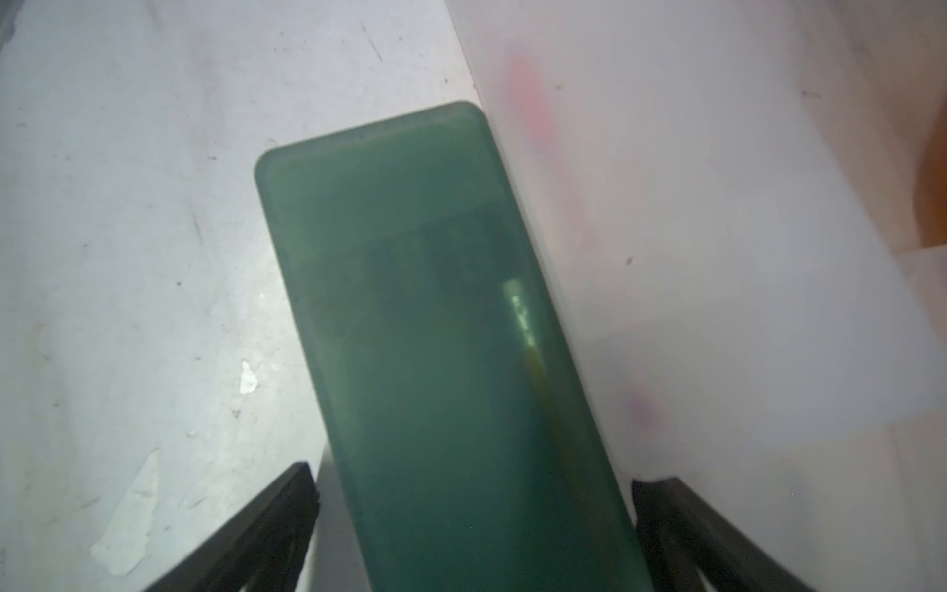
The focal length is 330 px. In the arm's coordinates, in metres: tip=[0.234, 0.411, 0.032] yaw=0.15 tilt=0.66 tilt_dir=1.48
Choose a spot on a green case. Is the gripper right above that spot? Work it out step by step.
Green case: at (485, 498)
Going straight down, the gripper lands at: (466, 472)
Error right in the picture: about 0.006 m
Error up in the picture: about -0.007 m
Picture right, in the arm's axes = (cos(yaw), sin(yaw)) = (cos(0.15), sin(0.15)) = (0.989, 0.149)
Picture up, in the arm's axes = (-sin(yaw), cos(yaw)) = (-0.149, 0.989)
Move = error right * picture right + error up * picture up = 0.006 * (0.989, 0.149) + (-0.007) * (-0.149, 0.989) = (0.007, -0.006) m
Goal = tip + move = (0.234, 0.411) + (0.007, -0.006) = (0.241, 0.405) m
Length of the move = sqrt(0.007^2 + (-0.006)^2) = 0.009 m
Lined up (within 0.02 m)? 0.009 < 0.02, so yes
